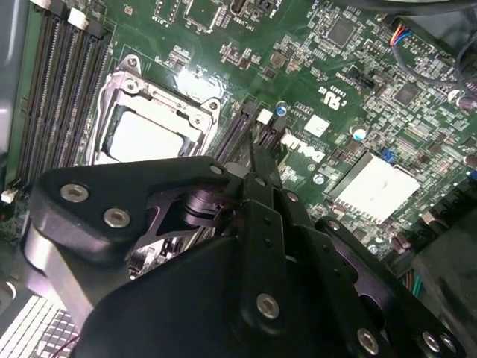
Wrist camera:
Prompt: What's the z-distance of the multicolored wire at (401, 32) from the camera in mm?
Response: approx. 151mm

